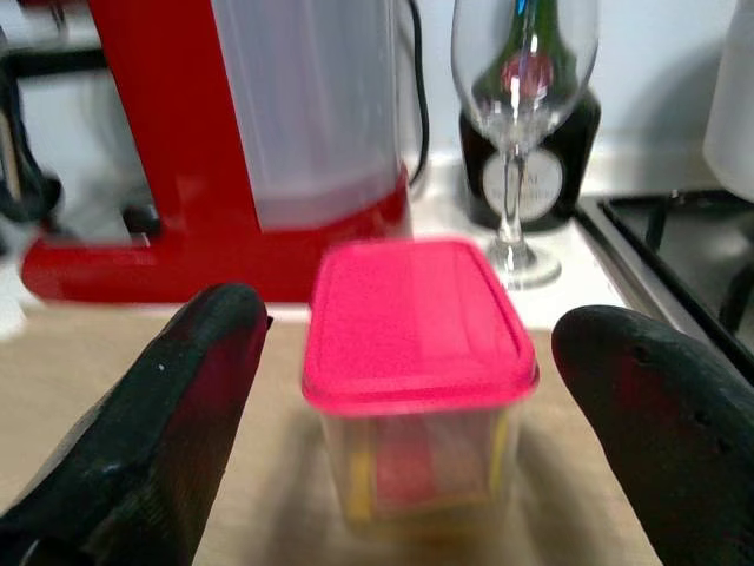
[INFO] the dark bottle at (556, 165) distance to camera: 31.7cm
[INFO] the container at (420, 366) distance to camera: 12.1cm
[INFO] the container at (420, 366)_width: 5.8cm
